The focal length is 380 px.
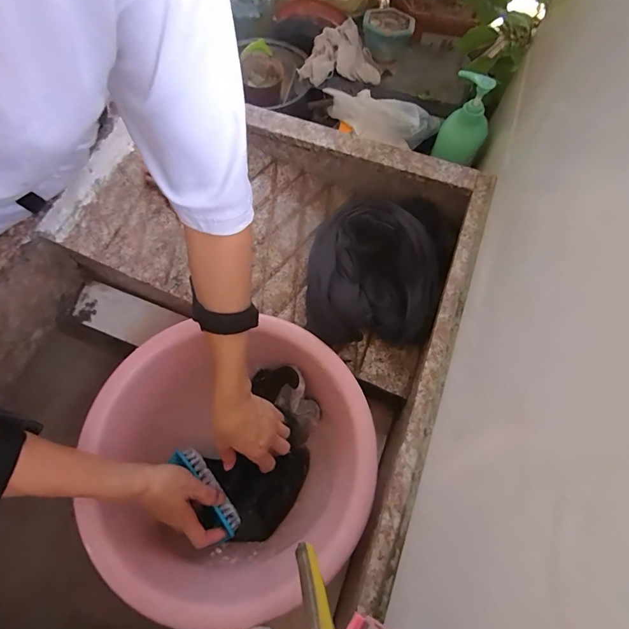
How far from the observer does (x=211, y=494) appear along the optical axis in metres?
0.470

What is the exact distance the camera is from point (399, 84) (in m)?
0.717

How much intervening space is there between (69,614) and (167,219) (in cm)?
56.4

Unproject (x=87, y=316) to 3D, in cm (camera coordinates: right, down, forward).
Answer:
(-37.1, 0.2, 62.0)

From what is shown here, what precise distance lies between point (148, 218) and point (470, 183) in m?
0.457

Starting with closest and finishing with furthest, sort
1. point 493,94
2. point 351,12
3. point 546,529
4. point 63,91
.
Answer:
point 546,529 < point 63,91 < point 493,94 < point 351,12

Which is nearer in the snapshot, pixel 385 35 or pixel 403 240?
pixel 403 240

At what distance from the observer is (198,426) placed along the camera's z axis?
0.564 metres

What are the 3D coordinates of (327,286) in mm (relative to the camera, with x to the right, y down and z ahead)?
(17, -38, 510)

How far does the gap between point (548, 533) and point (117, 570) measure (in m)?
0.430

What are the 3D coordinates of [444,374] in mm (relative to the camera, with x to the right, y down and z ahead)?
(143, 65, 426)

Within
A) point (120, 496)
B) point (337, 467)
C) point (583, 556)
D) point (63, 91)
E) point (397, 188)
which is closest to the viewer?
point (583, 556)

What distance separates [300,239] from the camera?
592 mm

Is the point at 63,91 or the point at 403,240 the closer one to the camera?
the point at 63,91

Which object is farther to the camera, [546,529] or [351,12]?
[351,12]

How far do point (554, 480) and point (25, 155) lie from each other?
363 mm

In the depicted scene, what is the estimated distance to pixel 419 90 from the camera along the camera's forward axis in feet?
2.315

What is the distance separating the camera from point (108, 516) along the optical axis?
0.437 m

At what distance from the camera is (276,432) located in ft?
1.617

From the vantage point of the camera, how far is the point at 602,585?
141 millimetres

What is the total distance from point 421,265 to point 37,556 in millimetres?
688

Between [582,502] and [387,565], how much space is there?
0.819 ft

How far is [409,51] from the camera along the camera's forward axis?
74.9 centimetres
